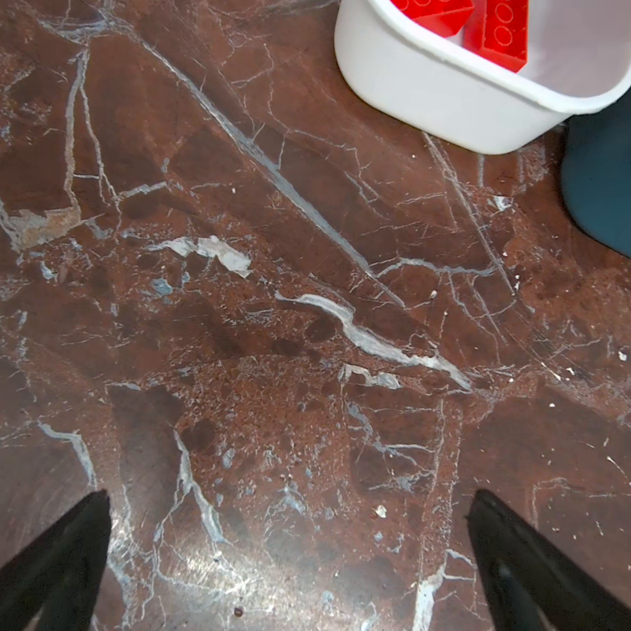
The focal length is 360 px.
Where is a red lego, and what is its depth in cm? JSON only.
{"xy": [498, 29], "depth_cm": 22.9}
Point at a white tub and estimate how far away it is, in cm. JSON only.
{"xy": [484, 107], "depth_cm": 19.2}
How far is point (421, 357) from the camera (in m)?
0.211
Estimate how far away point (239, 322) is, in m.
0.195
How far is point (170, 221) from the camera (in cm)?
19.7
